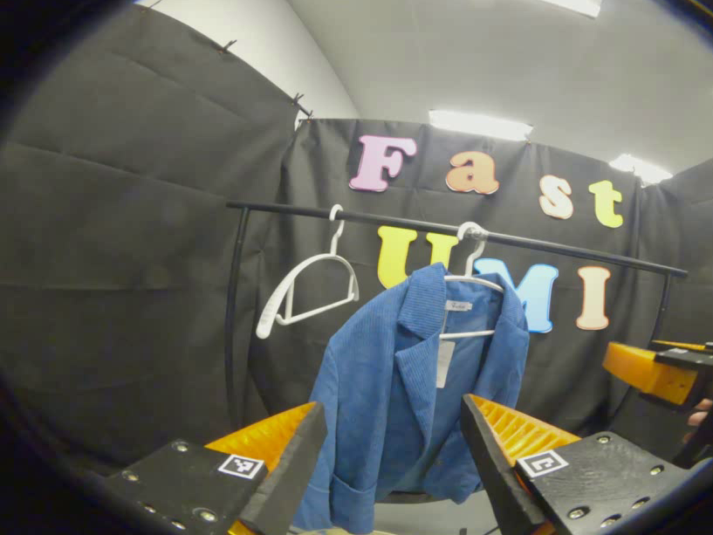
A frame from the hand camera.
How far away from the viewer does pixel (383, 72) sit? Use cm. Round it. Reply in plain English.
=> Depth: 215 centimeters.
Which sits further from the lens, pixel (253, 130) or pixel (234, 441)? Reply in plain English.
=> Probably pixel (253, 130).
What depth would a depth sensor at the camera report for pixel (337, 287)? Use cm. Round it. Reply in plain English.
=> I'd say 114 centimeters.
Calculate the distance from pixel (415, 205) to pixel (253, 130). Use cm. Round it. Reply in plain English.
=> Roughly 85 centimeters in a straight line.
